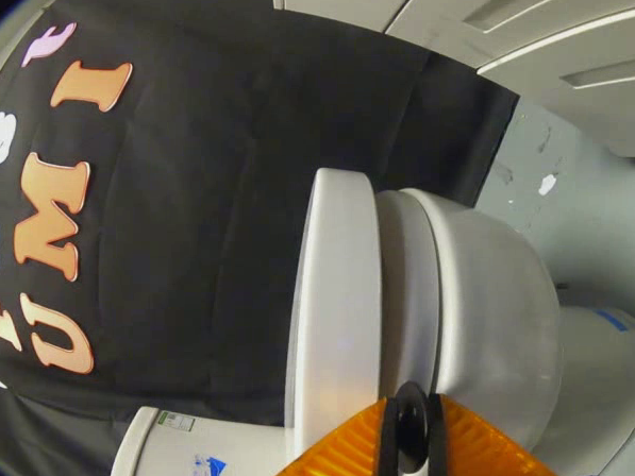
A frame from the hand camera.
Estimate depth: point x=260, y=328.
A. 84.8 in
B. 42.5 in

B.

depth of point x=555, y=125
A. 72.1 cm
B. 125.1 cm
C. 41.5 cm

A.

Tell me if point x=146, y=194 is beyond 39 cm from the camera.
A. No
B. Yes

B.

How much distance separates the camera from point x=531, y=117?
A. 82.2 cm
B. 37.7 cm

A.

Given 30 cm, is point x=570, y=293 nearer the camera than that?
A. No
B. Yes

A.

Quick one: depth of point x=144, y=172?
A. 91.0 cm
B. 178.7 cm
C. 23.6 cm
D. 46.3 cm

A.

